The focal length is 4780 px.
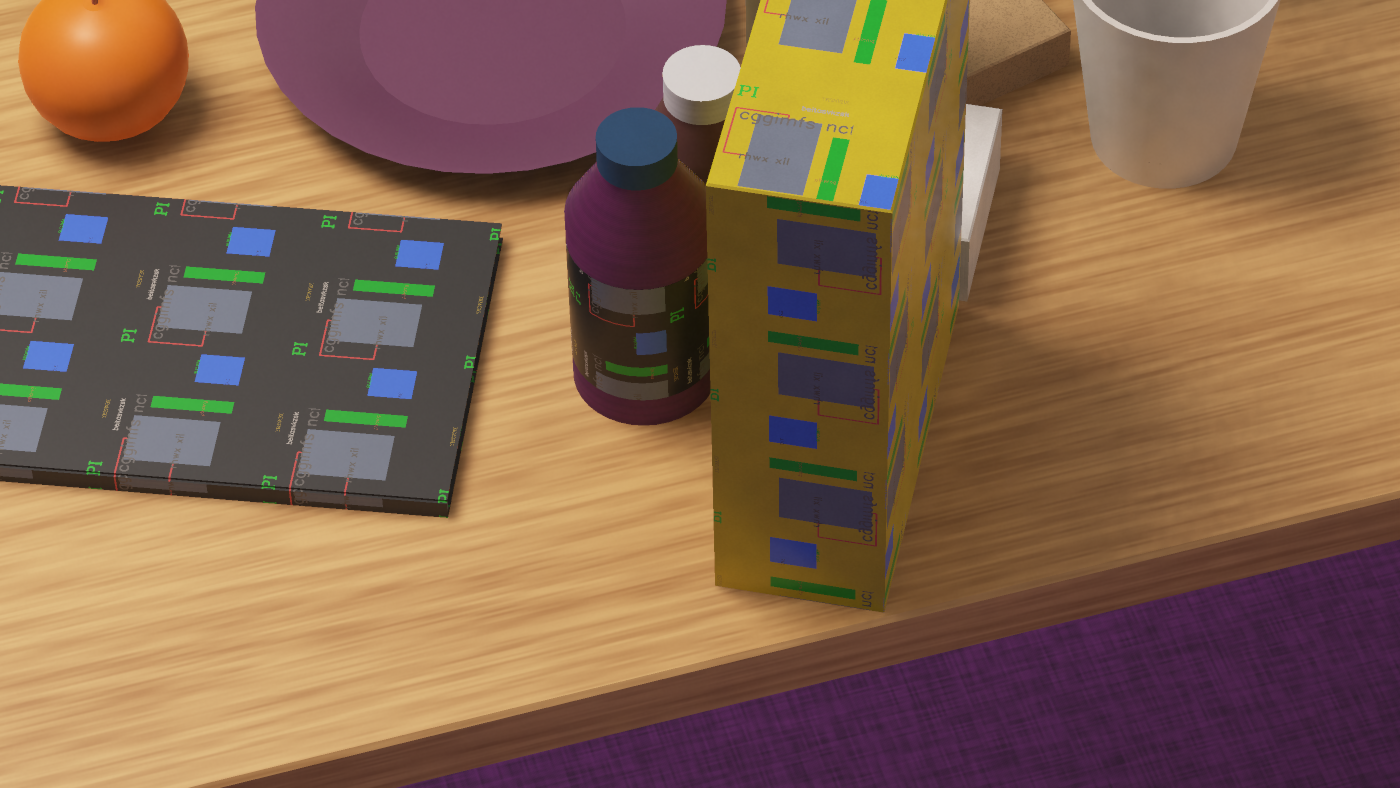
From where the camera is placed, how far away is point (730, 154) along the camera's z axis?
163.0 centimetres

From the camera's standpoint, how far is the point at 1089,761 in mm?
2896

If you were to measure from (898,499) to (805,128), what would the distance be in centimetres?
18.6

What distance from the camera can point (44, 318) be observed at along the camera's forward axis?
1868 millimetres

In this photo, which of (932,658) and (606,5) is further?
(932,658)

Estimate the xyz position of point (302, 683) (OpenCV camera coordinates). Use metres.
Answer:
(-0.146, 0.107, 1.761)

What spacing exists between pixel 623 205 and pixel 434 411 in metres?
0.127

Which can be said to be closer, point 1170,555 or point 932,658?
point 1170,555

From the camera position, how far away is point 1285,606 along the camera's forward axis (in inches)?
116.98

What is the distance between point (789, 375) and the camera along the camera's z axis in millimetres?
1686

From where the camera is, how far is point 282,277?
1.880m

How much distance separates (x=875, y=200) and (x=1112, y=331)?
0.902 ft

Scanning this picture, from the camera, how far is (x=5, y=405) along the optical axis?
183.9 cm

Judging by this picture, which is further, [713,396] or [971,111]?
[971,111]

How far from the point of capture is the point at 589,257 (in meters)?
1.777

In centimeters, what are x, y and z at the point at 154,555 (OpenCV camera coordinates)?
(-20.6, 6.1, 180.2)

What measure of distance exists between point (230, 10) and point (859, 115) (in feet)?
1.428

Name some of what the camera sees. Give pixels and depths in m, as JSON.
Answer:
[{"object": "bottle", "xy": [638, 274], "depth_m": 1.774}]
